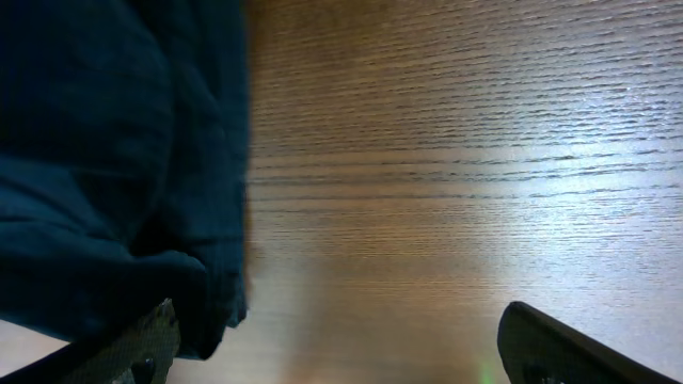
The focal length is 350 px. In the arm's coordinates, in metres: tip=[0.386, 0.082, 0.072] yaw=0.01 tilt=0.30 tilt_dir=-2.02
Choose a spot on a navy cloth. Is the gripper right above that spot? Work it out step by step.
Navy cloth: pixel (124, 97)
Where the gripper would land: (363, 154)
Offset right in the picture: about -0.101 m
Offset up in the picture: about 0.025 m
Picture right, in the arm's axes = (cos(yaw), sin(yaw)) = (cos(0.01), sin(0.01)) = (1.000, 0.010)
Picture up, in the arm's axes = (-sin(yaw), cos(yaw)) = (-0.010, 1.000)
Move = offset right * picture right + offset up * picture up = -0.101 * (1.000, 0.010) + 0.025 * (-0.010, 1.000) = (-0.101, 0.024) m
Goal = tip + move = (0.386, 0.082) + (-0.101, 0.024) = (0.285, 0.106) m
Distance to move = sqrt((-0.101)^2 + 0.024^2) = 0.104 m
Lined up (within 0.02 m)? 0.104 >= 0.02, so no
